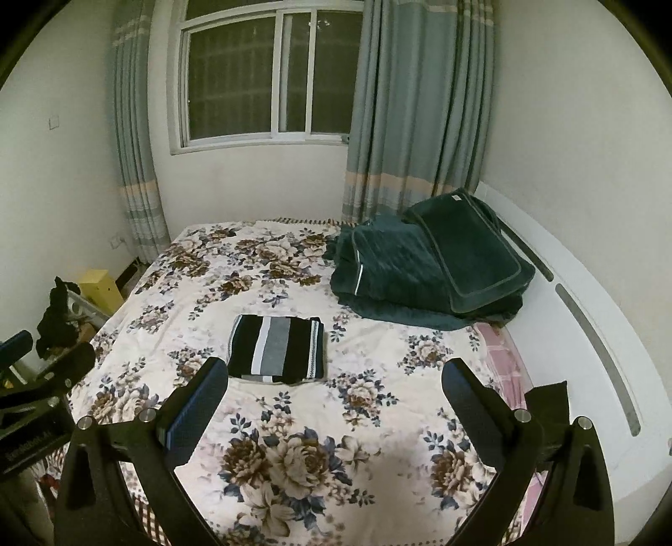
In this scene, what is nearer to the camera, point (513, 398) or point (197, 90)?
point (513, 398)

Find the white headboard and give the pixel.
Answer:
[597,336]

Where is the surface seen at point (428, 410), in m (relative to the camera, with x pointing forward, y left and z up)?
(0.733, -0.299, -0.418)

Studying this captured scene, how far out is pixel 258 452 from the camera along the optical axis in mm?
580

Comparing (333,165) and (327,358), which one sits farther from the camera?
(333,165)

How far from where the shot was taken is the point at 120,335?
2.517ft

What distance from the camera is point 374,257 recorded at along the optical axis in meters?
1.053

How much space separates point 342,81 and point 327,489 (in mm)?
1962

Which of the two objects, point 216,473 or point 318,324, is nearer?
point 216,473

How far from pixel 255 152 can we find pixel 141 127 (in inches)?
35.89

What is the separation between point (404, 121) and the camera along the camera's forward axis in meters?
1.257

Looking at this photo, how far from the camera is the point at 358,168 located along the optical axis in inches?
56.89

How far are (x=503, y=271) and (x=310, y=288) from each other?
0.834 m

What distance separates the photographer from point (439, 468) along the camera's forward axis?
574 mm

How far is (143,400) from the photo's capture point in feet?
1.990

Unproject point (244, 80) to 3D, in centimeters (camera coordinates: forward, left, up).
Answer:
(122.9, 61.0, 133.5)

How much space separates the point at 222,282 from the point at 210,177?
0.942m

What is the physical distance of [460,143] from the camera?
1.315 meters
